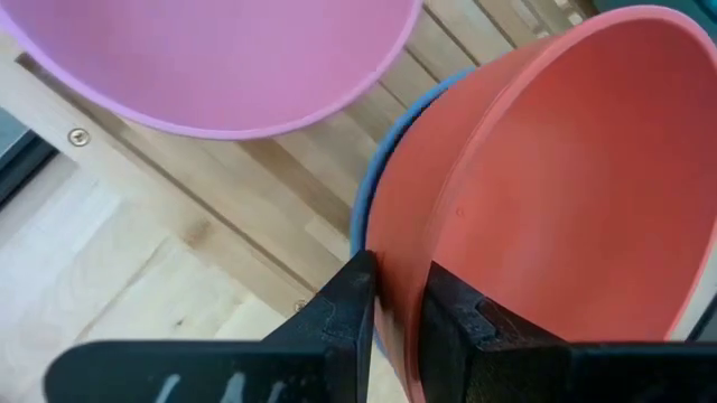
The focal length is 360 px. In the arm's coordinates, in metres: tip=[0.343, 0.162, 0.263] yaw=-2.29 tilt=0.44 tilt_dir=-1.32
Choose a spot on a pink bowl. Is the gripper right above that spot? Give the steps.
Pink bowl: at (215, 68)
Spot straight below the gripper: (334, 239)
Gap right in the image: about -0.060 m
Gap up in the image: about 0.079 m
Image right, in the arm's axes = (cos(yaw), sin(yaw)) = (cos(-2.29), sin(-2.29)) = (-0.659, -0.752)
Image up, in the arm's axes = (-sin(yaw), cos(yaw)) = (0.752, -0.659)
Move = gap right * image right + gap up * image up = -0.060 * (-0.659, -0.752) + 0.079 * (0.752, -0.659) = (0.099, -0.007) m
New position = tip + move = (0.343, 0.162) + (0.099, -0.007) = (0.442, 0.155) m
Length of the move = sqrt(0.099^2 + (-0.007)^2) = 0.099 m
Lined up (within 0.02 m)? 0.099 >= 0.02, so no
